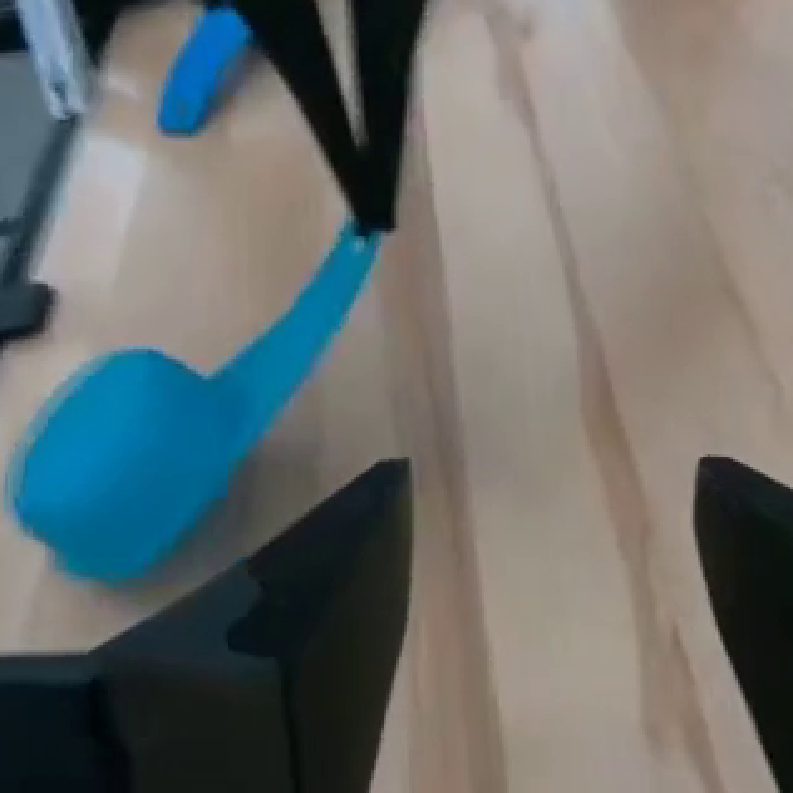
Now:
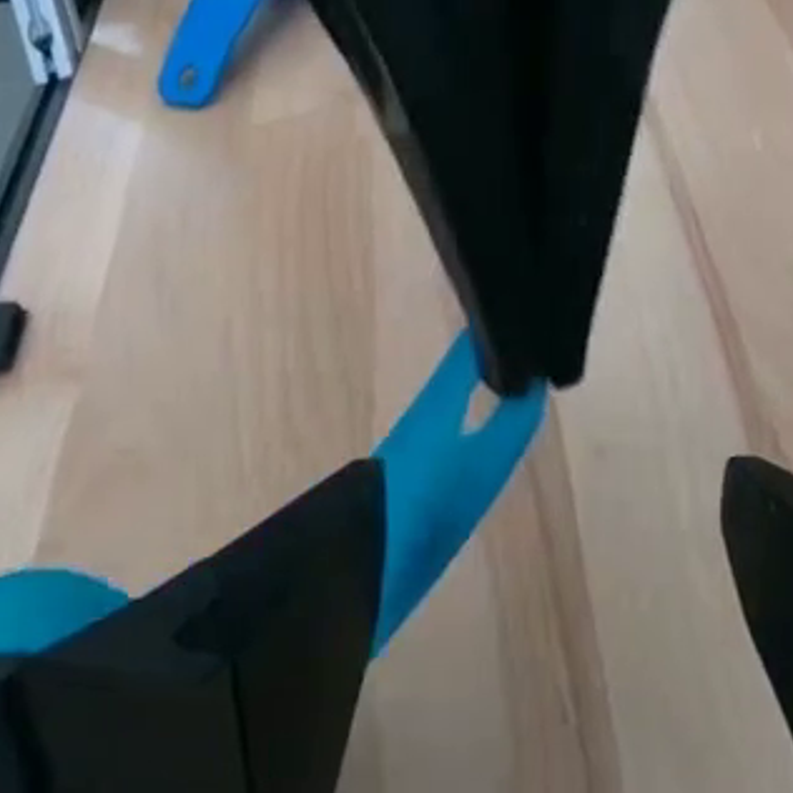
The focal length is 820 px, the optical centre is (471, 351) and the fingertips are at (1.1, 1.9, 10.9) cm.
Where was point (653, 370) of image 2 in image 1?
[519, 309]
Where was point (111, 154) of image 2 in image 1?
[121, 171]
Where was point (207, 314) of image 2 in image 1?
[198, 284]
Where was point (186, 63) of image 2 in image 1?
[179, 100]
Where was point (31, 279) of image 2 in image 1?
[59, 265]
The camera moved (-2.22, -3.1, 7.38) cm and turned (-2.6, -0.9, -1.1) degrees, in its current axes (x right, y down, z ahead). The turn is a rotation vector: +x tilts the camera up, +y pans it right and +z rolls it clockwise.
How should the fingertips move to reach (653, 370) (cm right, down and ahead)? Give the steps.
In image 1: (519, 309)
Lens distortion: small
With the camera's turn undone = (519, 309) rotated by (2.6, 0.9, 1.1) degrees = (533, 273)
Shift in x = 533 - 653 = -120 px
Pixels from centre = 533 - 471 = 62 px
Depth = (focal length * move right - pixels from centre * move ahead) / shift = (820 * (-2.22) - 62 * 7.38) / (-120) = (-1820.4 - 457.56) / (-120) = -2277.96 / (-120) = 19.0 cm
Right of the camera = (x - centre x) * depth / focal length = (653 - 471) * 19.0 / 820 = 4.2 cm
Down from the camera = (y - centre y) * depth / focal length = (370 - 351) * 19.0 / 820 = 0.4 cm
From the fingertips = (right, down, depth) - fingertips = (4.2, 0.4, 19.0) - (1.1, 1.9, 10.9) = (3.1, -1.5, 8.1) cm
Would closing now pinch that exact spot? no
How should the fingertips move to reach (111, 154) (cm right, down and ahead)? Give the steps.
In image 1: (121, 171)
Lens distortion: small
With the camera's turn undone = (121, 171) rotated by (2.6, 0.9, 1.1) degrees = (136, 126)
Shift in y = 126 - 154 = -28 px
Pixels from centre = 126 - 351 = -225 px
Depth = (focal length * move down - pixels from centre * move ahead) / shift = (820 * (-3.1) - (-225) * 7.38) / (-28) = (-2542 - (-1660.5)) / (-28) = -881.5 / (-28) = 31.5 cm
Right of the camera = (x - centre x) * depth / focal length = (111 - 471) * 31.5 / 820 = -13.8 cm
Down from the camera = (y - centre y) * depth / focal length = (154 - 351) * 31.5 / 820 = -7.6 cm
From the fingertips = (right, down, depth) - fingertips = (-13.8, -7.6, 31.5) - (1.1, 1.9, 10.9) = (-14.9, -9.5, 20.6) cm
Would closing now pinch that exact spot? no
